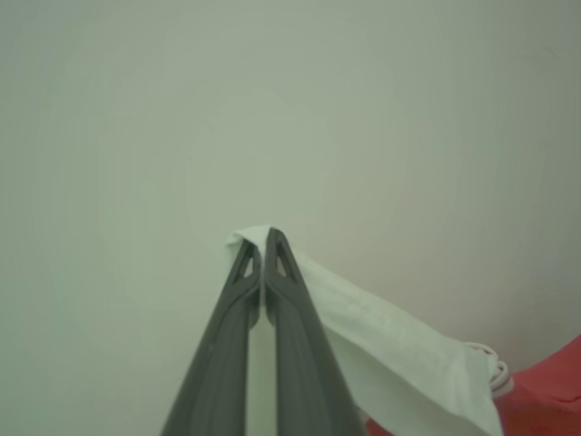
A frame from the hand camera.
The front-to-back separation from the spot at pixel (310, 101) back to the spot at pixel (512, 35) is 0.060 m.
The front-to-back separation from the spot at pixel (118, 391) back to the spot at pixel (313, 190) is 0.093 m.
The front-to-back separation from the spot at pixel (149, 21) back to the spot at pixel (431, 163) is 0.177 m.
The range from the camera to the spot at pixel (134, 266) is 0.224 m.
